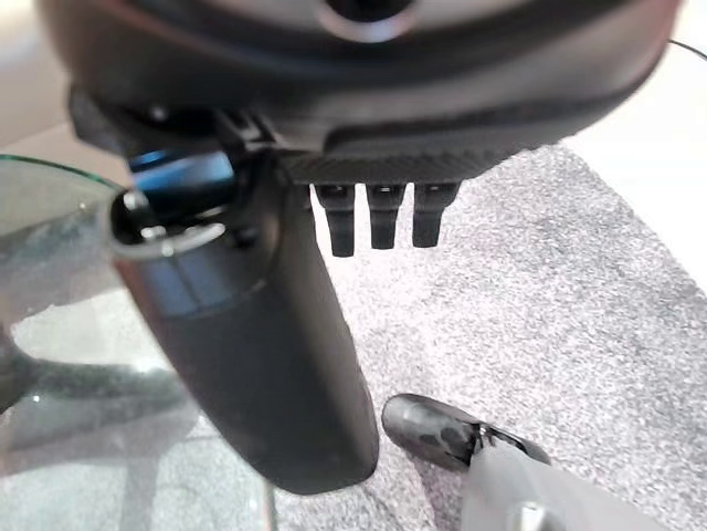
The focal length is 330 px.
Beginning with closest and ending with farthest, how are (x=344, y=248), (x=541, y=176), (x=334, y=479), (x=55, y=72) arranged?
(x=334, y=479) → (x=344, y=248) → (x=55, y=72) → (x=541, y=176)

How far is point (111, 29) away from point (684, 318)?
579 millimetres

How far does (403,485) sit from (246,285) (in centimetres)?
41.3

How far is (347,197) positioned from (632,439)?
442mm

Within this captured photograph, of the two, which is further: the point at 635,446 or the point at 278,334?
the point at 635,446

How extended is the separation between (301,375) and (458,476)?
1.294ft

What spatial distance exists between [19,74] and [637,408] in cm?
81.3

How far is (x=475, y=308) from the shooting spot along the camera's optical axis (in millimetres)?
458

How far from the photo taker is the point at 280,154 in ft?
0.201

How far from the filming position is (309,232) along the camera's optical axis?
7.5cm

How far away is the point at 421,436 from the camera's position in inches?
15.23

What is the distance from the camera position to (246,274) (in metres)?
0.060

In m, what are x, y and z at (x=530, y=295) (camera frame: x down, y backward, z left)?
(0.030, -0.452, -0.245)

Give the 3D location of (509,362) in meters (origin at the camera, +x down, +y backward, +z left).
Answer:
(0.111, -0.420, -0.201)

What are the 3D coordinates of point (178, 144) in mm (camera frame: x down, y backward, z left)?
(-21, -56, 29)

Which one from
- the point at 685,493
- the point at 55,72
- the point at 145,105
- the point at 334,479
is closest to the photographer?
the point at 145,105

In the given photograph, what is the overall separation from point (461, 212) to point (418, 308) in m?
0.175

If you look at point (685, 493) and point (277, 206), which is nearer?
point (277, 206)

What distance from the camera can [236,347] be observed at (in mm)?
66

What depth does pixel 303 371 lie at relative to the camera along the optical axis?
0.244ft

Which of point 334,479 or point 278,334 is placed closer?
point 278,334

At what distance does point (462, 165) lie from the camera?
0.223 ft

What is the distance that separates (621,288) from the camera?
17.20 inches
